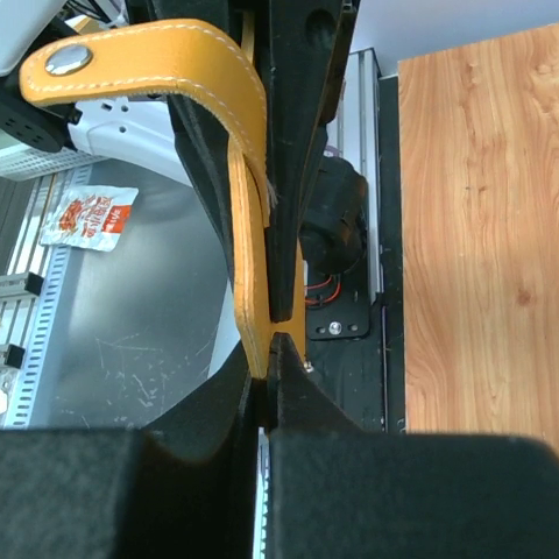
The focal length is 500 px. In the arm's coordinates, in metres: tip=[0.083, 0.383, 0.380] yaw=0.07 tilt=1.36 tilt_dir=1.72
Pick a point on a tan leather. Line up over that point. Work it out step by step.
Tan leather: at (176, 57)
Where the gripper would land: (419, 471)
Gap right in the image ≈ 0.011 m, ignoring height (the point only appears left of the landing spot because of the viewpoint)
Gap up in the image ≈ 0.029 m
Image right, in the arm's axes = (cos(yaw), sin(yaw)) = (cos(0.07), sin(0.07)) = (0.998, 0.070)
Image up, in the arm's axes = (-sin(yaw), cos(yaw)) = (-0.070, 0.998)
Move = gap right × image right + gap up × image up = 0.011 × (0.998, 0.070) + 0.029 × (-0.070, 0.998) = (0.009, 0.030) m
Goal = tip + move = (0.083, 0.383) + (0.009, 0.030) = (0.092, 0.413) m
Distance to move = √(0.009² + 0.030²) = 0.031 m
Already lined up (within 0.02 m)? 0.031 ≥ 0.02, so no
